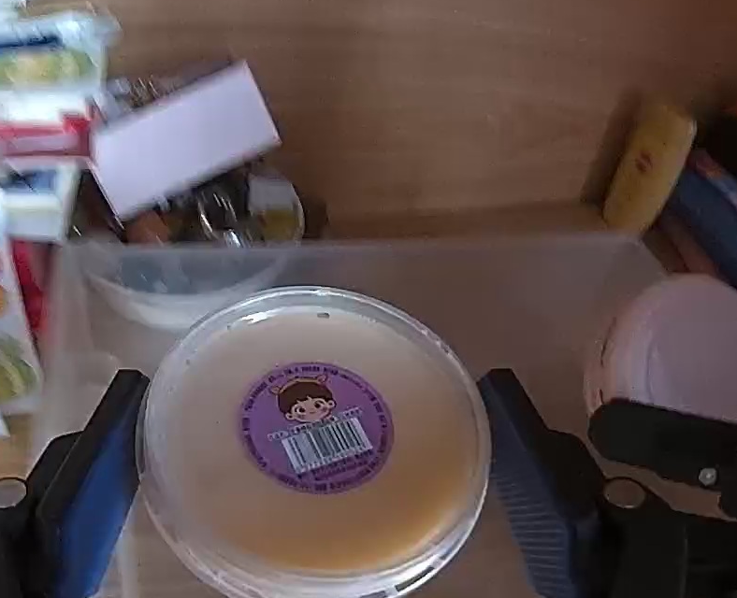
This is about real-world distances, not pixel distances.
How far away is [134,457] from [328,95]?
231 millimetres

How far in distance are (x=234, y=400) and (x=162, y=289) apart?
10.8 centimetres

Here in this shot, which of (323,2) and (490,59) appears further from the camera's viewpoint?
(490,59)

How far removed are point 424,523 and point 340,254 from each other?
0.128 m

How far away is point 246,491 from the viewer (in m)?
0.101

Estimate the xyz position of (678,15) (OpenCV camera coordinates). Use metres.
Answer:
(0.221, -0.187, 0.320)

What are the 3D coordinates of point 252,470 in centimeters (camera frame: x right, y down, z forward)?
(-2.1, 3.3, 10.3)

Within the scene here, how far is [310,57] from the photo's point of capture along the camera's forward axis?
0.874ft

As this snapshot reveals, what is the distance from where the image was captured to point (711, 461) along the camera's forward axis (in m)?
0.122

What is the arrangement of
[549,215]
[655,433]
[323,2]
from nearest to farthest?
[655,433], [323,2], [549,215]

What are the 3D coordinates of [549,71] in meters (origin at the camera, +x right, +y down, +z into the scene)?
(0.115, -0.137, 0.323)

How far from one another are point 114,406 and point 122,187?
0.127 meters

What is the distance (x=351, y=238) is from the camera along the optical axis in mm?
337

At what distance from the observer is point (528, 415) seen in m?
0.101

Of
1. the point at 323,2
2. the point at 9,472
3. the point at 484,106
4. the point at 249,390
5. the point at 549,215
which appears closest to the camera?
the point at 249,390

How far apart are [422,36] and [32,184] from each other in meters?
0.209

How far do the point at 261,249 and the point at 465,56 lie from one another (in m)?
0.176

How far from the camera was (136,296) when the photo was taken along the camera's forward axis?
0.663 feet

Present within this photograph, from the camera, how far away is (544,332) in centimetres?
28.6

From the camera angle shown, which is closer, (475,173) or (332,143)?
(332,143)

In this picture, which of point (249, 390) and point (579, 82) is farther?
point (579, 82)

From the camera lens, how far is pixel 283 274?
0.217 m

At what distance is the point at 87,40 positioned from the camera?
15.9 centimetres
